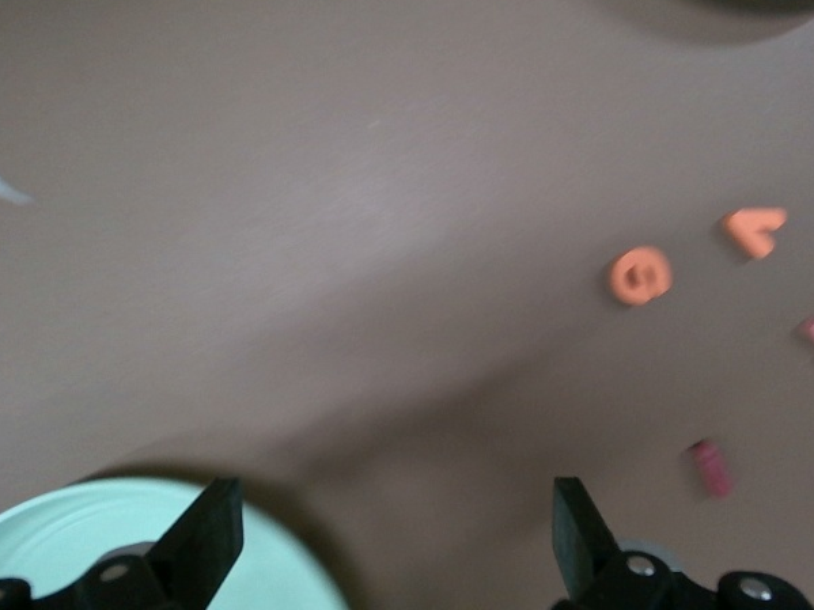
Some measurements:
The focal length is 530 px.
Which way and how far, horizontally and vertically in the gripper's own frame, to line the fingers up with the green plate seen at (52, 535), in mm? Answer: left 157 / down 52
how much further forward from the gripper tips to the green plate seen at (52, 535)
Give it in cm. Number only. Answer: 6.1
